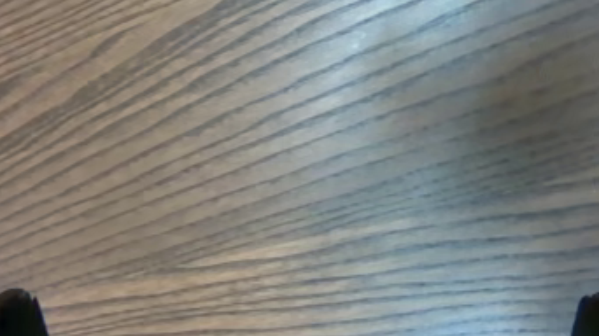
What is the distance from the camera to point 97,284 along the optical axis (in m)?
0.32

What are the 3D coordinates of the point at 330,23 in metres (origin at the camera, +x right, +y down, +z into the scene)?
(0.013, -0.062, 0.238)

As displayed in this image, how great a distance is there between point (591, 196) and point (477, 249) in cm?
5.1

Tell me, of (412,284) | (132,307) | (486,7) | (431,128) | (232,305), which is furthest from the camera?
(132,307)

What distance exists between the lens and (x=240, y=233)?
11.06 inches

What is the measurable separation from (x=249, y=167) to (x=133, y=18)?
0.295 ft

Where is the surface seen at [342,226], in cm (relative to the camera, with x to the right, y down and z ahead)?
(2.0, 2.6, 26.3)

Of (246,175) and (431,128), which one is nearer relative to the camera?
(431,128)

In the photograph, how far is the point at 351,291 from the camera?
0.27m

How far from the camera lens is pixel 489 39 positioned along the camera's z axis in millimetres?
220

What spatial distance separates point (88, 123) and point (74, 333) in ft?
0.41

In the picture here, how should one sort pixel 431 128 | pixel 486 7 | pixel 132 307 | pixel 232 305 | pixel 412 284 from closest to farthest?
pixel 486 7 < pixel 431 128 < pixel 412 284 < pixel 232 305 < pixel 132 307

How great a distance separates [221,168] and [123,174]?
5.6 centimetres

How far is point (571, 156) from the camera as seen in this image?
0.734ft

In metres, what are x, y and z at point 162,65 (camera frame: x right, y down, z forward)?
(-0.065, -0.049, 0.269)

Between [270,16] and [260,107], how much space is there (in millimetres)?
41

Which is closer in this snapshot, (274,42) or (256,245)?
(274,42)

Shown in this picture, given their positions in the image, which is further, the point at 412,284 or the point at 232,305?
the point at 232,305

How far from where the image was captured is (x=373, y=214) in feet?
0.84

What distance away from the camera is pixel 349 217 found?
10.26 inches

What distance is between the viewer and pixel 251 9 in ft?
0.81

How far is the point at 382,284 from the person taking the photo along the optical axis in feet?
0.87

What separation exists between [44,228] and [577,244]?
26.8 centimetres
